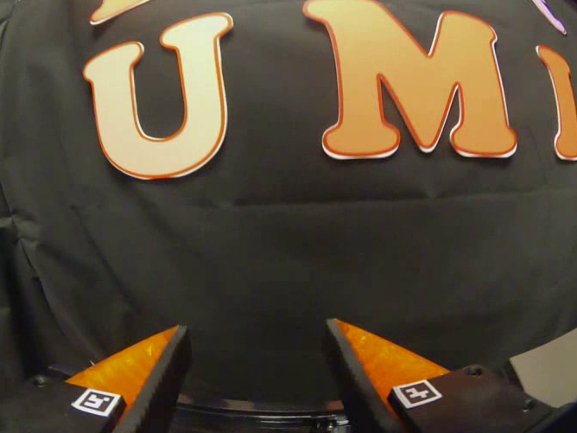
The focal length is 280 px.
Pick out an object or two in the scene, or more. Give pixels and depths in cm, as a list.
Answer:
- booth wall (256, 239): 47.7 cm

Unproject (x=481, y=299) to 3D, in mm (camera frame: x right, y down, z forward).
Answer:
(442, 214, 482)

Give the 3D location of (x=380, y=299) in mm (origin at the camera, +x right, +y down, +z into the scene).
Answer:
(180, 182, 494)

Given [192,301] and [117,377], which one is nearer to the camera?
[117,377]

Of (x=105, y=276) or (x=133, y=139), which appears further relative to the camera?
(x=105, y=276)

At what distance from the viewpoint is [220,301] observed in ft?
1.722

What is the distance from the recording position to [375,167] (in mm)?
424

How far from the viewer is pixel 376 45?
0.359m

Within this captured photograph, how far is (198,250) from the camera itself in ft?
1.620

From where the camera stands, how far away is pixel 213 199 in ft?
1.508

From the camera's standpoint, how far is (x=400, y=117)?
39.6cm

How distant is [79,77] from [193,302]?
2.030 feet

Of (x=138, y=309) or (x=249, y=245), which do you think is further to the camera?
(x=138, y=309)

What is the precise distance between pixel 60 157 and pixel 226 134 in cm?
40.2

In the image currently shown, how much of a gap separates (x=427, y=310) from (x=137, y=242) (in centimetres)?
62.1

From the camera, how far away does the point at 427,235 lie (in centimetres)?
45.1

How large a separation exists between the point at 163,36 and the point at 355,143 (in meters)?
0.410

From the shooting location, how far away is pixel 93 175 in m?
0.463
